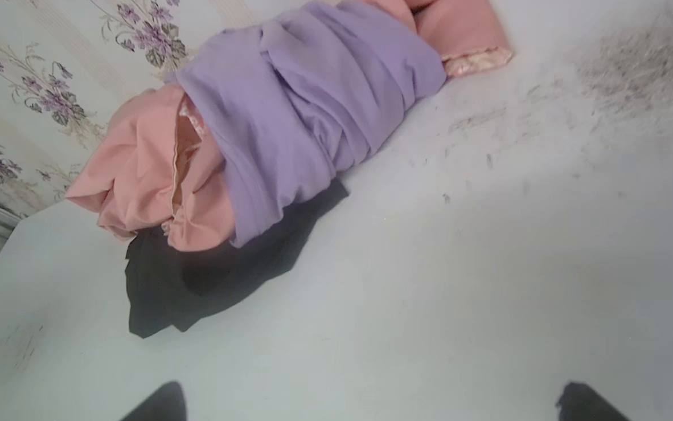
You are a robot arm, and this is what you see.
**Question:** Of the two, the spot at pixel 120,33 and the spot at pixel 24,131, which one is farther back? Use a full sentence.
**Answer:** Ranking the spot at pixel 120,33 and the spot at pixel 24,131 by depth, the farther comes out as the spot at pixel 24,131.

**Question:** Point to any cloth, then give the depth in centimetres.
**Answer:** 201,282, 30.6cm

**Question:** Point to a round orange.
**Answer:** I can't see the round orange here.

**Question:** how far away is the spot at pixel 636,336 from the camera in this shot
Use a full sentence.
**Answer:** The spot at pixel 636,336 sits 17.5cm from the camera.

